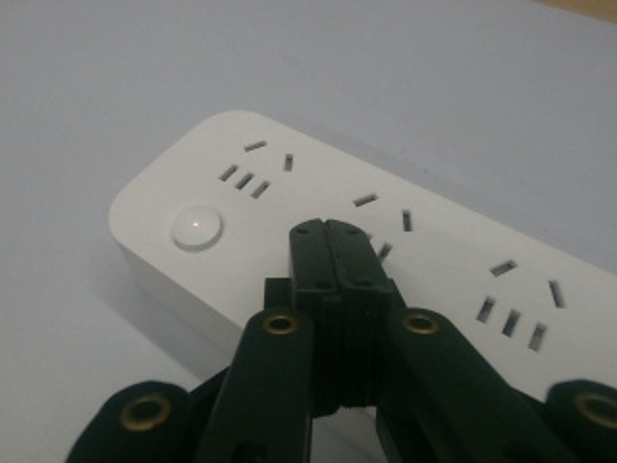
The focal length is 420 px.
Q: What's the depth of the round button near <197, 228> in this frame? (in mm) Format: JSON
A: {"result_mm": 119}
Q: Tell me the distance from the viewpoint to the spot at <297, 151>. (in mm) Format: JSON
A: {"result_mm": 141}
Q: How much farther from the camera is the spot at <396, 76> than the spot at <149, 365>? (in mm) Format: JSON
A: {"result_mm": 89}
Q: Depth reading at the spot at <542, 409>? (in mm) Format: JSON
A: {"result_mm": 60}
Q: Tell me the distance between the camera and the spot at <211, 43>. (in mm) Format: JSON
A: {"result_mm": 233}
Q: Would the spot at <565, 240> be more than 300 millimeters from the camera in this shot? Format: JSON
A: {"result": false}
